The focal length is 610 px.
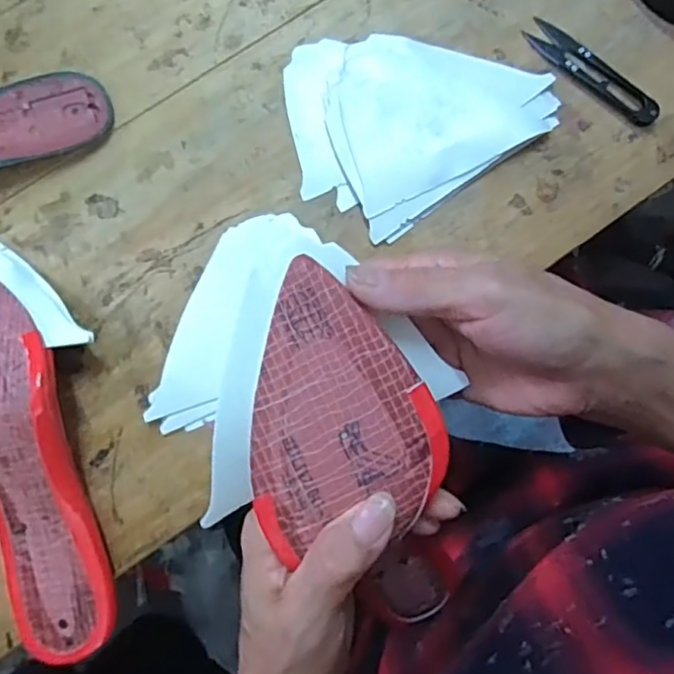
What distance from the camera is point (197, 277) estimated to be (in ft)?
1.294

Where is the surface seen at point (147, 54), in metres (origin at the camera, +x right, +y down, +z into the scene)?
(-0.131, -0.195, 0.404)

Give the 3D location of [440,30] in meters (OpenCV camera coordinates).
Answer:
(0.072, -0.212, 0.391)

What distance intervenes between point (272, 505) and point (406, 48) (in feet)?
0.964

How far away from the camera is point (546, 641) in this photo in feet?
0.749

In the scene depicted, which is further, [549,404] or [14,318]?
[14,318]

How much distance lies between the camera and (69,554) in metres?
0.370

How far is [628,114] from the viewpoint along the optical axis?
0.378 metres

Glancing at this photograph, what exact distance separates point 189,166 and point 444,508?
26.5cm

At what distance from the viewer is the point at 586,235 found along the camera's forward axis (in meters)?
0.376

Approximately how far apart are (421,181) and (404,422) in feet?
0.581

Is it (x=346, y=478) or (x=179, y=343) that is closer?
(x=346, y=478)

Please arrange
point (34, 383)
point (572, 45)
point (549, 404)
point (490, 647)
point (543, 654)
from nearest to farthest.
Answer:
point (543, 654) → point (490, 647) → point (549, 404) → point (34, 383) → point (572, 45)

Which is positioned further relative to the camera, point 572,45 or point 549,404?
point 572,45

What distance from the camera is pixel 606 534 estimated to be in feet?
0.840

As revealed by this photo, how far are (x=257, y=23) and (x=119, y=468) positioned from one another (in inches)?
12.02

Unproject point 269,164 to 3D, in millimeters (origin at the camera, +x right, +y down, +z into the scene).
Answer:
(-45, -115, 395)

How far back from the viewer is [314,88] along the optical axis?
15.33 inches

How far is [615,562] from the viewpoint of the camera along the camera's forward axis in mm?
243

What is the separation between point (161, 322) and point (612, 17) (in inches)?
14.52

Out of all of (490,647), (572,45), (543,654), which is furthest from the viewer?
(572,45)

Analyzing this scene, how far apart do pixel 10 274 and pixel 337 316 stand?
230mm

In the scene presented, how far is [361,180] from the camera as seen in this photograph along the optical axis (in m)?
0.382
